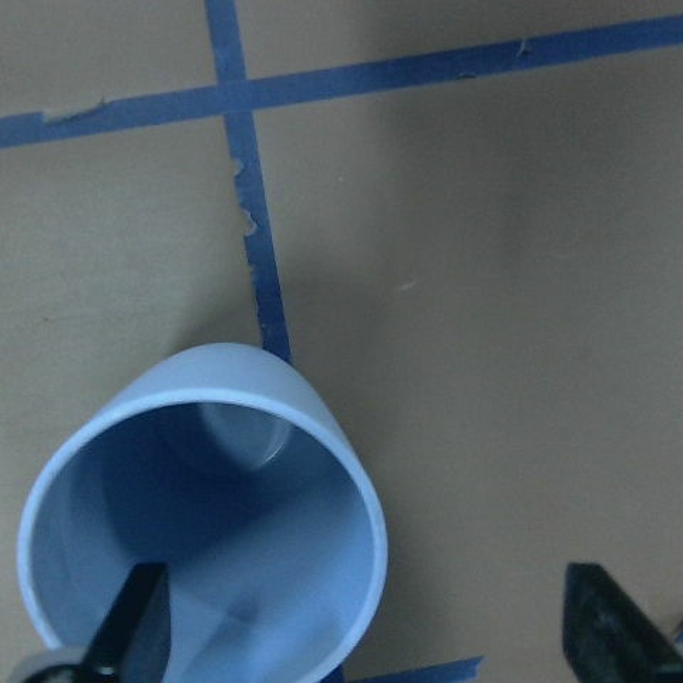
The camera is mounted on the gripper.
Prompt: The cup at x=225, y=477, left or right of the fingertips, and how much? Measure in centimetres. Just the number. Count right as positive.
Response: -4.5

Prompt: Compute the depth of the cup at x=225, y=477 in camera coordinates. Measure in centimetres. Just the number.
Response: 24.6

